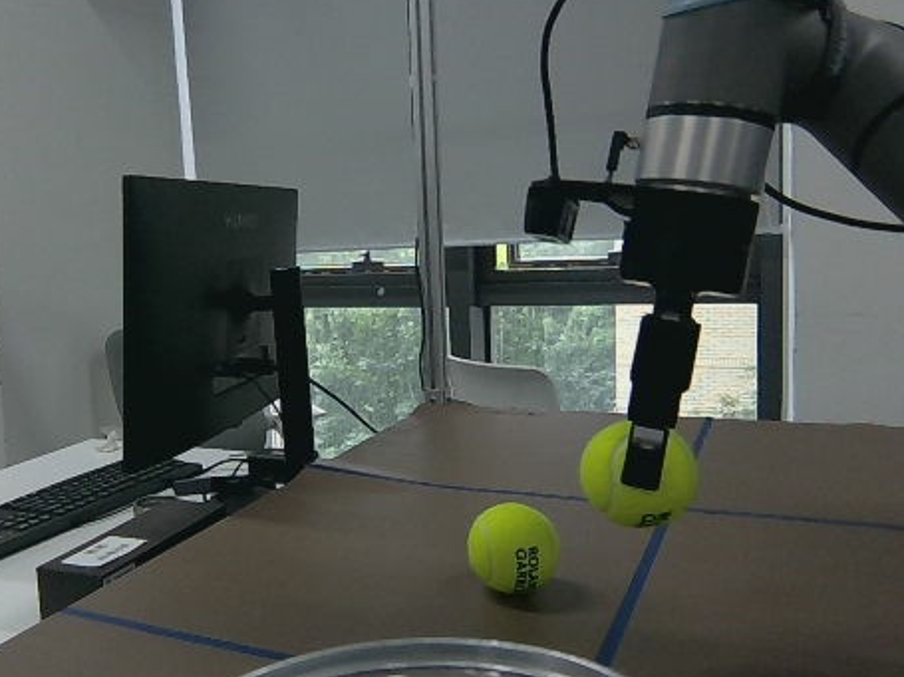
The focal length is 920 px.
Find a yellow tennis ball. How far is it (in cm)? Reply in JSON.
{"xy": [511, 544], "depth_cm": 68.5}
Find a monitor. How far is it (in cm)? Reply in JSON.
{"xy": [211, 290], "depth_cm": 112.4}
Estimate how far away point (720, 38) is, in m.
0.51
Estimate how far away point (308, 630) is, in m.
0.66
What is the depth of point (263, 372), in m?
1.25
